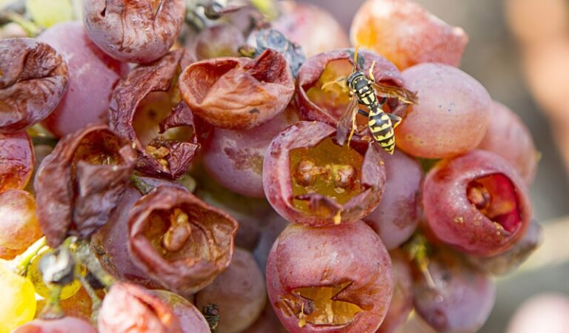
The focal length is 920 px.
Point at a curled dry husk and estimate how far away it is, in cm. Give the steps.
Pixel: (175, 119)
Endpoints: (145, 66), (167, 177)
Size in pixels = sqrt((167 - 145)**2 + (177 - 66)**2) = 113 px
Actual size ~ 1.8 cm
Distance from the camera = focal length * actual size / size in pixels = 920 * 1.8 / 113 = 14.7 cm
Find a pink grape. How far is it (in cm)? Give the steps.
Pixel: (81, 79)
Endpoints: (79, 23), (82, 126)
Size in pixels = sqrt((82 - 79)**2 + (126 - 23)**2) = 103 px
Actual size ~ 1.8 cm
Distance from the camera = focal length * actual size / size in pixels = 920 * 1.8 / 103 = 16.1 cm
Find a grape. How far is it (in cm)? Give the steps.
Pixel: (321, 176)
Endpoints: (264, 163), (381, 189)
Size in pixels = sqrt((381 - 264)**2 + (189 - 163)**2) = 120 px
Actual size ~ 1.8 cm
Distance from the camera = focal length * actual size / size in pixels = 920 * 1.8 / 120 = 13.8 cm
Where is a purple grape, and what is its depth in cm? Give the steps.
Pixel: (398, 200)
Endpoints: (389, 249), (405, 155)
Size in pixels = sqrt((405 - 389)**2 + (249 - 155)**2) = 95 px
Actual size ~ 1.7 cm
Distance from the camera = focal length * actual size / size in pixels = 920 * 1.7 / 95 = 16.5 cm
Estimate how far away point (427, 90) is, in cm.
16.0
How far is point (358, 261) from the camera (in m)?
0.143
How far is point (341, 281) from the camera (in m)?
0.142
